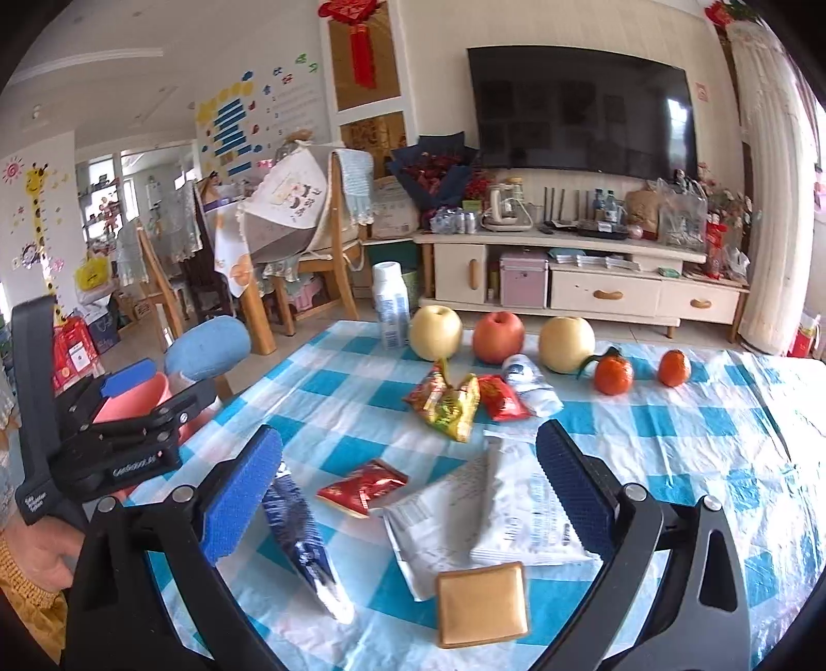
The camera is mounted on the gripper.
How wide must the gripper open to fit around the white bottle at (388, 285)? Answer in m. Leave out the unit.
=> 0.050
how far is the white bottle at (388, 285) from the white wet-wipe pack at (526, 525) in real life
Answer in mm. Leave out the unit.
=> 368
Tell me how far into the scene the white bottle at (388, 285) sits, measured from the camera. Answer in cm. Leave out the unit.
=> 46.6
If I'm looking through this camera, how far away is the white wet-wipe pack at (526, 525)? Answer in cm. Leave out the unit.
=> 19.3
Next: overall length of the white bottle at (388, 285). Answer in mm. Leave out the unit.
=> 136
